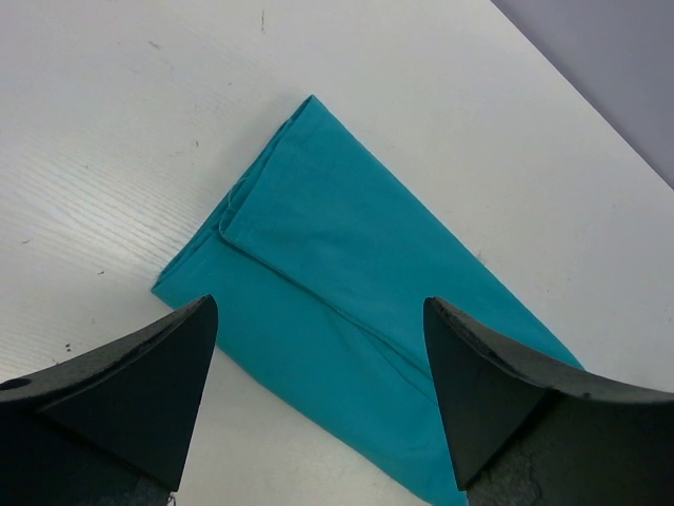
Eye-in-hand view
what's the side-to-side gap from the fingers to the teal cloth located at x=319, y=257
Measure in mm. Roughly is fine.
left: 9 millimeters
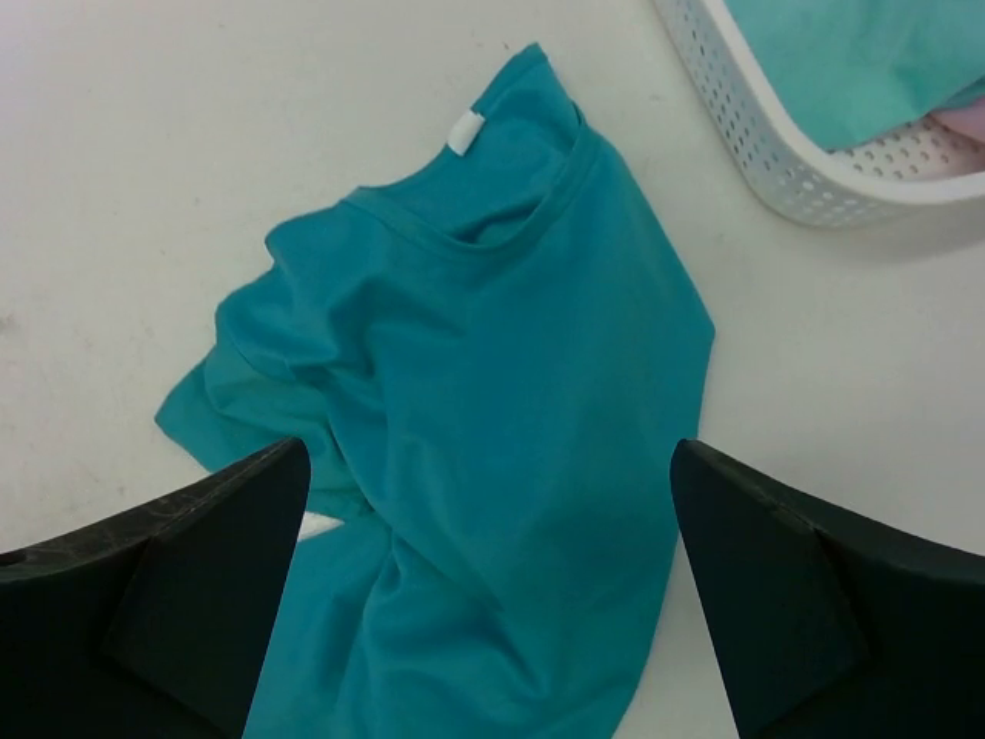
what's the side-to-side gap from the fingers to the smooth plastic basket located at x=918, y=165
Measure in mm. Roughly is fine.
right: 263 millimeters
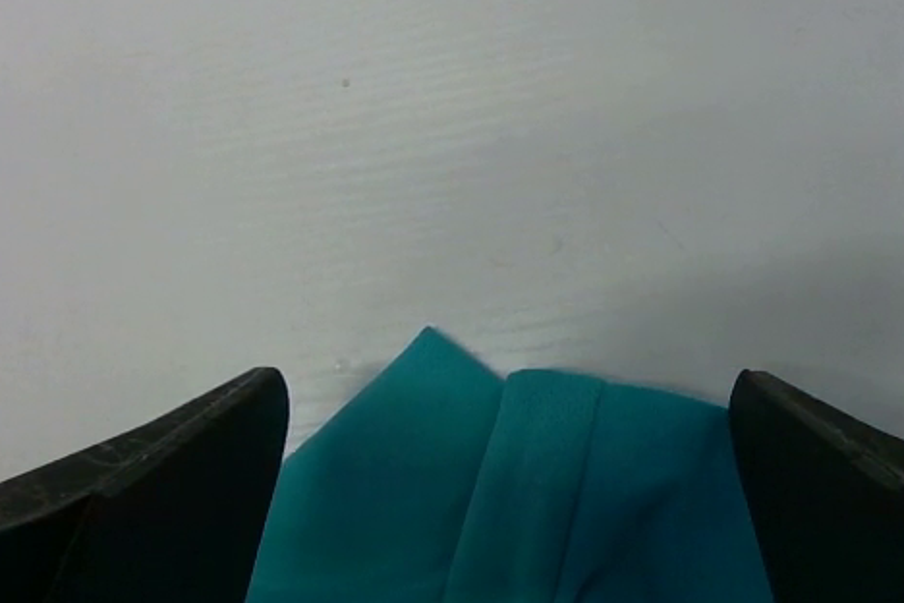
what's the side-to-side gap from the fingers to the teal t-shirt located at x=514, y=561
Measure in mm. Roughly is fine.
right: 4 millimeters
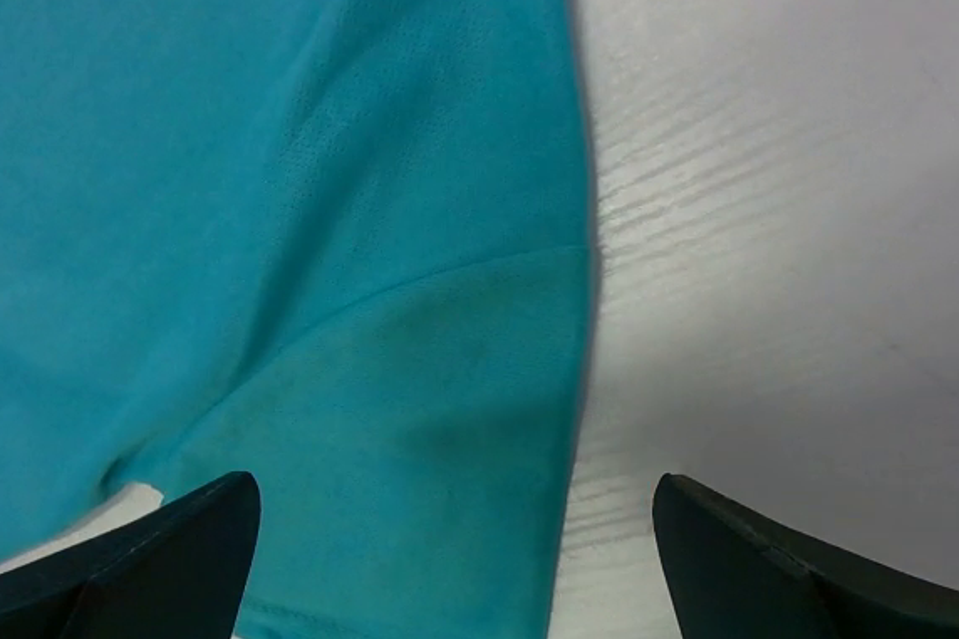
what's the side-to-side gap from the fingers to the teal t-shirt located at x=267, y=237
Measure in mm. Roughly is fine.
left: 51 millimeters
